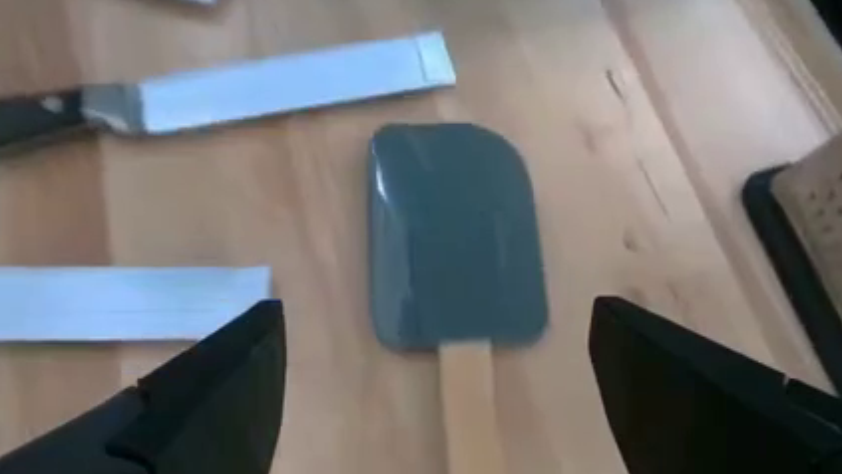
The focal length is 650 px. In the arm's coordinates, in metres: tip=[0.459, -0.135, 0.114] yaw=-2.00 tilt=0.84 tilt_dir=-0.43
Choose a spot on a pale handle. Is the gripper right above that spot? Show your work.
Pale handle: at (466, 383)
Where the gripper would land: (421, 430)
Offset right in the picture ≈ 0.015 m
Offset up in the picture ≈ 0.016 m
Picture right, in the arm's axes = (cos(yaw), sin(yaw)) = (cos(-2.00), sin(-2.00)) = (-0.416, -0.909)
Picture up, in the arm's axes = (-sin(yaw), cos(yaw)) = (0.909, -0.416)
Move = offset right × picture right + offset up × picture up = 0.015 × (-0.416, -0.909) + 0.016 × (0.909, -0.416) = (0.008, -0.020) m
New position = tip + move = (0.459, -0.135) + (0.008, -0.020) = (0.467, -0.155) m
Length of the move = √(0.008² + (-0.020)²) = 0.022 m
Lined up (within 0.02 m)? 0.022 ≥ 0.02, so no
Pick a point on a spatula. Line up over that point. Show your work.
Spatula: at (452, 234)
Where the gripper would land: (421, 430)
Offset right in the picture ≈ 0.012 m
Offset up in the picture ≈ 0.067 m
Picture right, in the arm's axes = (cos(yaw), sin(yaw)) = (cos(-2.00), sin(-2.00)) = (-0.416, -0.909)
Picture up, in the arm's axes = (-sin(yaw), cos(yaw)) = (0.909, -0.416)
Move = offset right × picture right + offset up × picture up = 0.012 × (-0.416, -0.909) + 0.067 × (0.909, -0.416) = (0.056, -0.039) m
New position = tip + move = (0.459, -0.135) + (0.056, -0.039) = (0.515, -0.174) m
Length of the move = √(0.056² + (-0.039)²) = 0.068 m
Lined up before the move (within 0.02 m)? 0.068 ≥ 0.02, so no
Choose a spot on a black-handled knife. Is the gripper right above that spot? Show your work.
Black-handled knife: at (210, 98)
Where the gripper would land: (421, 430)
Offset right in the picture ≈ -0.083 m
Offset up in the picture ≈ 0.125 m
Picture right, in the arm's axes = (cos(yaw), sin(yaw)) = (cos(-2.00), sin(-2.00)) = (-0.416, -0.909)
Picture up, in the arm's axes = (-sin(yaw), cos(yaw)) = (0.909, -0.416)
Move = offset right × picture right + offset up × picture up = -0.083 × (-0.416, -0.909) + 0.125 × (0.909, -0.416) = (0.148, 0.023) m
New position = tip + move = (0.459, -0.135) + (0.148, 0.023) = (0.607, -0.112) m
Length of the move = √(0.148² + 0.023²) = 0.150 m
Lined up (within 0.02 m)? 0.150 ≥ 0.02, so no
